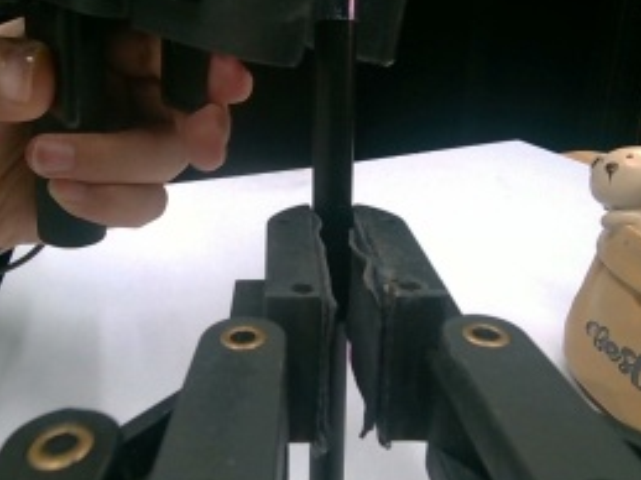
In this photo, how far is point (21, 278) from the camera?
1.075ft

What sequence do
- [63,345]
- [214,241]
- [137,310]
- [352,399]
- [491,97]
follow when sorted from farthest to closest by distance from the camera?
[491,97] → [214,241] → [137,310] → [63,345] → [352,399]

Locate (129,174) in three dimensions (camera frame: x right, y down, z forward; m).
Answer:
(-0.063, -0.022, 0.174)

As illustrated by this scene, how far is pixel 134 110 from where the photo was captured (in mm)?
177

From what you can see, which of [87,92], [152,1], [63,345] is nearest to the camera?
[152,1]

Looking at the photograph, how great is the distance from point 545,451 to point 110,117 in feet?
0.536

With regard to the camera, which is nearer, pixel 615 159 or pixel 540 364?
pixel 540 364

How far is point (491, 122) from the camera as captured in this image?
1336mm

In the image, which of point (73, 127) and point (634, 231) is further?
point (634, 231)

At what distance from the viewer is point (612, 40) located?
1.282m

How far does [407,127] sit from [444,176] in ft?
2.476

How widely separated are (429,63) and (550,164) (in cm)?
72.8

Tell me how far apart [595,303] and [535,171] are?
319 mm

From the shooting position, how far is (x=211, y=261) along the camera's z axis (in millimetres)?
346

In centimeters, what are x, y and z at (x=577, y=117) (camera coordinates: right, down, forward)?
(66.3, -31.8, 142.2)

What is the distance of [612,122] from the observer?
53.55 inches

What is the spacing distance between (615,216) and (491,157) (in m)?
0.366

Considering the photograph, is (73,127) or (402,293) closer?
(402,293)

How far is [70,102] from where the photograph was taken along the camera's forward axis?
0.152 m

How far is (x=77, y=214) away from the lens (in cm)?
18.1

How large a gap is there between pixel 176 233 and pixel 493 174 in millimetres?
290

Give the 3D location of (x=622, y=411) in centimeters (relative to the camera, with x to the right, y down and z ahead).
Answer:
(11.1, 6.3, 20.8)

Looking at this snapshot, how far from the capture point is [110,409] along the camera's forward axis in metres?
0.222
